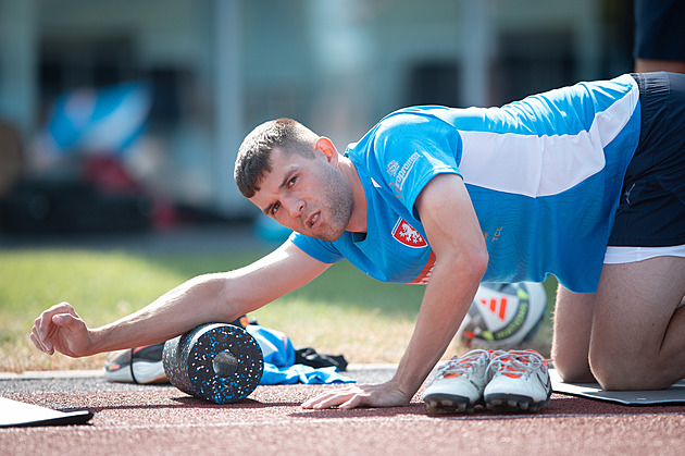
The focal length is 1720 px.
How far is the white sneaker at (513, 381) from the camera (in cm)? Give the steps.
Opposite edges: (483, 389), (552, 388)
True size across the view: about 23.5 cm
Apparent size = sqrt((552 - 483)^2 + (389 - 388)^2) = 69 px
Distance from the camera = focal length * true size / apparent size = 1720 * 23.5 / 69 = 585.8 cm
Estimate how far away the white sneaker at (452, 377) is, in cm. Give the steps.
Opposite edges: (428, 409), (491, 353)
True size across the view: about 29.3 cm
Apparent size = sqrt((491 - 428)^2 + (409 - 353)^2) = 84 px
Distance from the camera = focal length * true size / apparent size = 1720 * 29.3 / 84 = 600.0 cm
